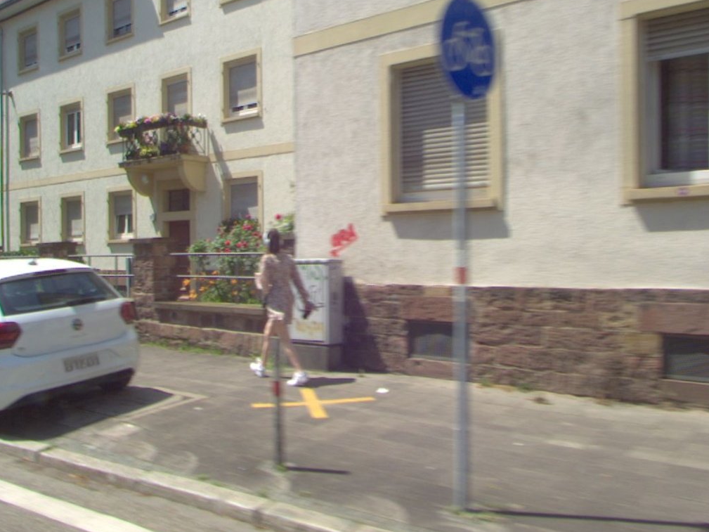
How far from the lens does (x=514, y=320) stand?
7.12 metres

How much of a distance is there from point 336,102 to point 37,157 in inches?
749

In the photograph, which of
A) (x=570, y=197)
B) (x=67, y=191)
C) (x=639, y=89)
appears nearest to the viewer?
(x=639, y=89)

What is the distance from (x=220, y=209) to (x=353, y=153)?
10.6 m

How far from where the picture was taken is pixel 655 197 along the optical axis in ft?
20.7

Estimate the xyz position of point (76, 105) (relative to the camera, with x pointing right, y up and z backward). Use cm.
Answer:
(-931, 518, -2261)

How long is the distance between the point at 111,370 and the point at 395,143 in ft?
12.9

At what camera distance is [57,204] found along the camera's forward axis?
23.1 meters

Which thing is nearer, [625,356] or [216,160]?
[625,356]

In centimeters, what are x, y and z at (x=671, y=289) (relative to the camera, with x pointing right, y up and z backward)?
(283, -20, -631)

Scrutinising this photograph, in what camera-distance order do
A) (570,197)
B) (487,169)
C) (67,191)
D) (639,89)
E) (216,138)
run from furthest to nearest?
(67,191) > (216,138) > (487,169) > (570,197) > (639,89)

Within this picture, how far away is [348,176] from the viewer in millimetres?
8393

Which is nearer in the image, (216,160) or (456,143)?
(456,143)

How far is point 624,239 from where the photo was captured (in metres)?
6.54

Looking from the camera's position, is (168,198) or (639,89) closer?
(639,89)

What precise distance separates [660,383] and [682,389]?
187 millimetres

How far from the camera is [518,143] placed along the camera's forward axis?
23.3 ft

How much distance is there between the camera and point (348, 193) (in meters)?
8.40

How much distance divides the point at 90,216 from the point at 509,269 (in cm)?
1798

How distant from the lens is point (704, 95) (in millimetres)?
6617

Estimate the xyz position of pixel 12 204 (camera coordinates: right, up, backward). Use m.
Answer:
(-12.67, 2.18, -24.97)

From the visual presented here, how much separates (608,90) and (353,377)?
387 centimetres

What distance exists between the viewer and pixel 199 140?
1870 centimetres
